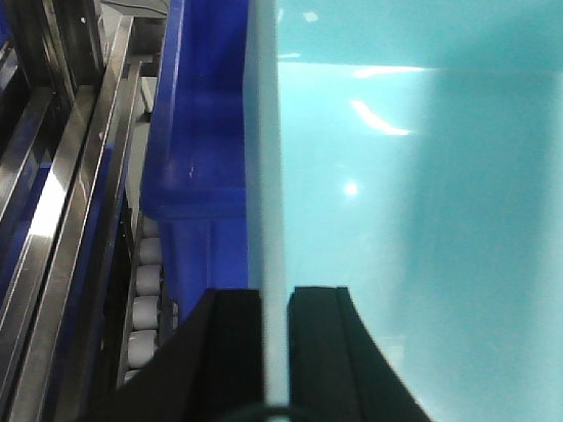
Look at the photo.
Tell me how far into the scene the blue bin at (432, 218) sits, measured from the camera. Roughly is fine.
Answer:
The depth is 23 cm.
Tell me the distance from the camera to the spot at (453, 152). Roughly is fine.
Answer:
Its depth is about 23 cm.
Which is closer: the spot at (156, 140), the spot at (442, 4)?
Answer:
The spot at (442, 4) is nearer.
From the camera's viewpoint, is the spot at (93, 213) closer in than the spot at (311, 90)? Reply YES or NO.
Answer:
NO
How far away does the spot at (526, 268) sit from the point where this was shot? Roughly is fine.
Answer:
It's 22 cm away.
